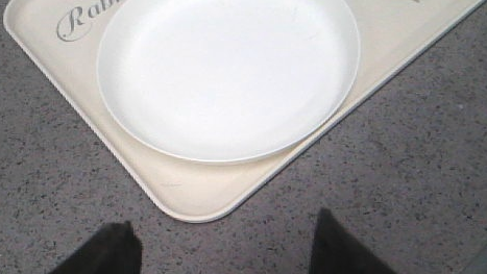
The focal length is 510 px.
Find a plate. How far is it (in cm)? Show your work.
Position in the image: (227, 58)
Endpoints: (97, 59), (358, 59)
Size in the image = 358 − 97 = 261 px
Physical size ≈ 18.2 cm
Distance from the camera = focal length × physical size ÷ size in the image = 510 × 18.2 ÷ 261 = 35.6 cm
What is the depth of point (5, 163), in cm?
35.3
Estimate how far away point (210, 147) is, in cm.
33.5
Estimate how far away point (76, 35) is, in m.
0.41
